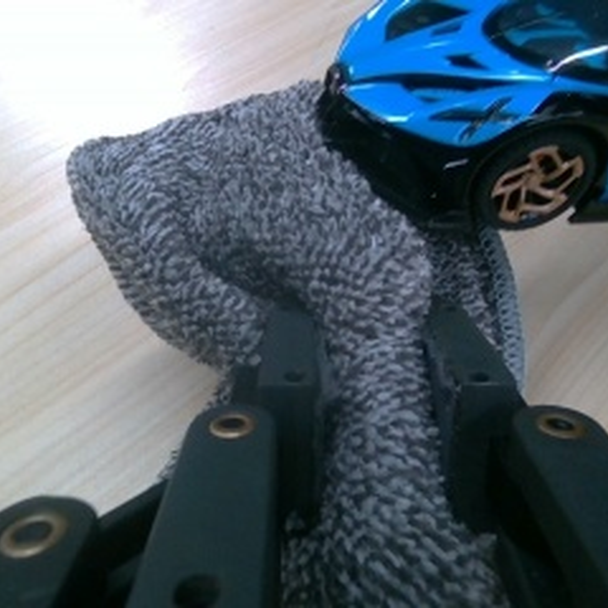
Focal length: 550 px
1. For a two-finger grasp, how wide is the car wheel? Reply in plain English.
The estimated width of the car wheel is 0.9 inches.
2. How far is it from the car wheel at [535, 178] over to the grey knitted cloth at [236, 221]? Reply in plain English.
The direct distance between the car wheel at [535, 178] and the grey knitted cloth at [236, 221] works out to 2.1 inches.
